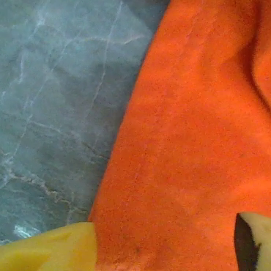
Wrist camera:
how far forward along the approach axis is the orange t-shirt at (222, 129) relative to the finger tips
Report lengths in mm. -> 36 millimeters forward.
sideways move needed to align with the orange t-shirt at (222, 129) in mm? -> Looks like 24 millimeters to the right.
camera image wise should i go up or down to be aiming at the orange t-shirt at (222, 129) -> Up, in its own frame.
